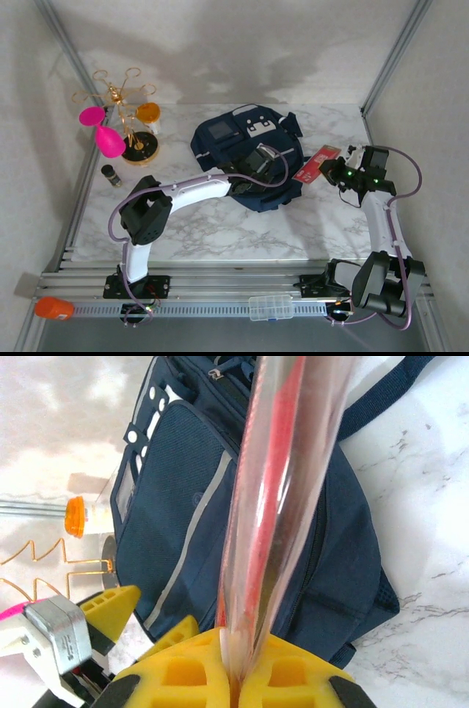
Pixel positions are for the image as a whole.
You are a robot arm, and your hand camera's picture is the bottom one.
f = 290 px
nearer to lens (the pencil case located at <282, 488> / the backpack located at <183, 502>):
The pencil case
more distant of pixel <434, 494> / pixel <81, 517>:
Pixel <81, 517>
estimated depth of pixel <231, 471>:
22.0 centimetres
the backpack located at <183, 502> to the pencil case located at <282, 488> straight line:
21.5 centimetres
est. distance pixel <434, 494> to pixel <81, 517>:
65.3 centimetres
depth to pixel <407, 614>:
21.6 centimetres
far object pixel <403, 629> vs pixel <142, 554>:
Pixel <142, 554>
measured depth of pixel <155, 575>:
31.8 centimetres
